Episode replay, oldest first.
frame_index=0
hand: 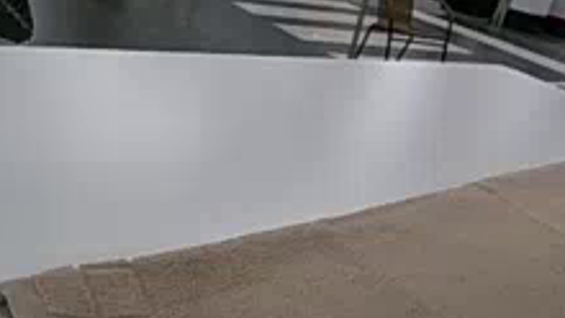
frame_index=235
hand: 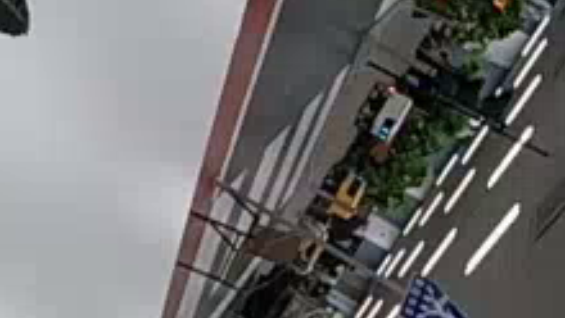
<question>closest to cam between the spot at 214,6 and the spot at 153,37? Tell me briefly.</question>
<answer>The spot at 153,37.</answer>
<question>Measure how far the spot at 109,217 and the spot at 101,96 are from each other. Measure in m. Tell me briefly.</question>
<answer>Looks like 0.165 metres.</answer>
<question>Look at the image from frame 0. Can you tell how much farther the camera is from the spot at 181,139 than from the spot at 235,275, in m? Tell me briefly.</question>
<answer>By about 0.165 metres.</answer>
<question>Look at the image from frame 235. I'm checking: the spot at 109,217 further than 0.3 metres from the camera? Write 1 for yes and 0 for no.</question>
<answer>1</answer>
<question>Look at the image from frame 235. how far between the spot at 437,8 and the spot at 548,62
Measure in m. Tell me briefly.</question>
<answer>About 2.616 metres apart.</answer>
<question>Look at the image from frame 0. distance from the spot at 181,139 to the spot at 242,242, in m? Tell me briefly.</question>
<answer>Estimated: 0.163 metres.</answer>
